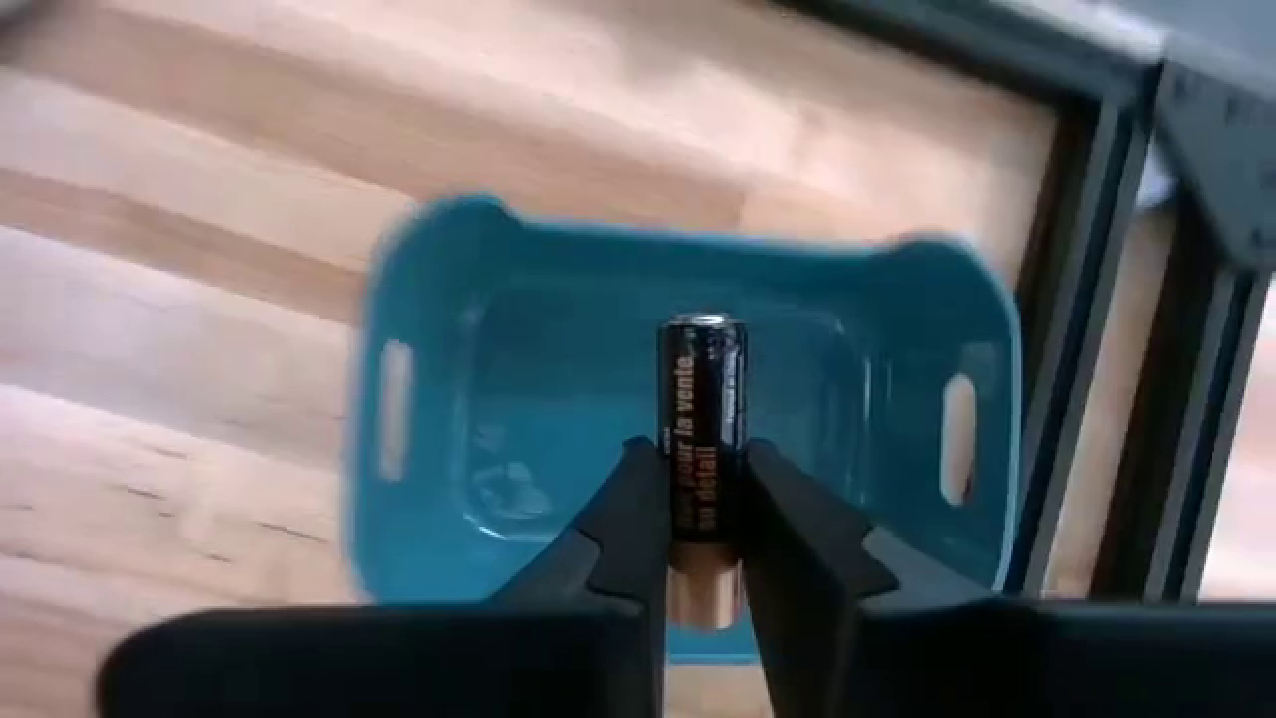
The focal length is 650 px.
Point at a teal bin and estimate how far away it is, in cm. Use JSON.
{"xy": [521, 306], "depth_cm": 19.5}
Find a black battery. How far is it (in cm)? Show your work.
Pixel: (702, 342)
Endpoints: (702, 316), (702, 541)
Size in pixels = 541 - 316 = 225 px
Actual size ≈ 3.2 cm
Distance from the camera = focal length · actual size / size in pixels = 650 · 3.2 / 225 = 9.2 cm
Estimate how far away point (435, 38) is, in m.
0.201
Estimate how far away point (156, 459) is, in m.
0.187
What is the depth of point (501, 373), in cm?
19.5
